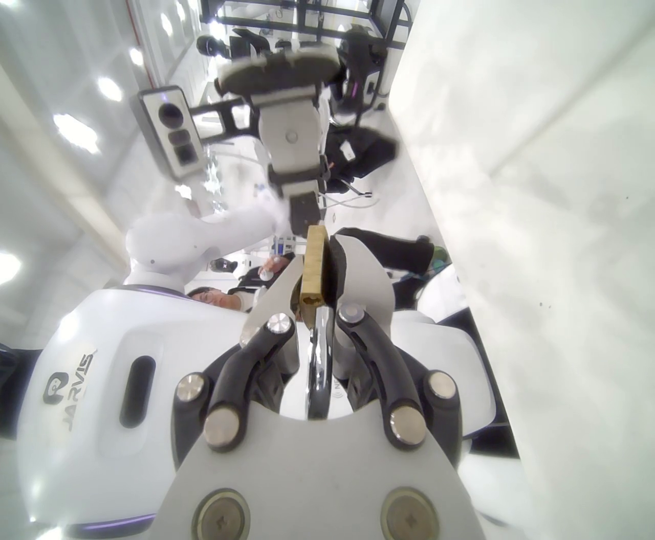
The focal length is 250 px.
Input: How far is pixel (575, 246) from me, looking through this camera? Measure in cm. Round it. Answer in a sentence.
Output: Pixel (575, 246) sits about 16 cm away.
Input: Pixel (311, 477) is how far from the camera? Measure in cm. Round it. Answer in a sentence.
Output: I'd say 5 cm.
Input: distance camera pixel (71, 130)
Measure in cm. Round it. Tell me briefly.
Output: Estimated at 252 cm.
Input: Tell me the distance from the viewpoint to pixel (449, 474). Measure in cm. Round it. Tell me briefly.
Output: 5 cm or so.
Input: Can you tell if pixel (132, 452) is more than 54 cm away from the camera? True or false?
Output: false
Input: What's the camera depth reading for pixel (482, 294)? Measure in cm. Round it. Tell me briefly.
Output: 24 cm, roughly.
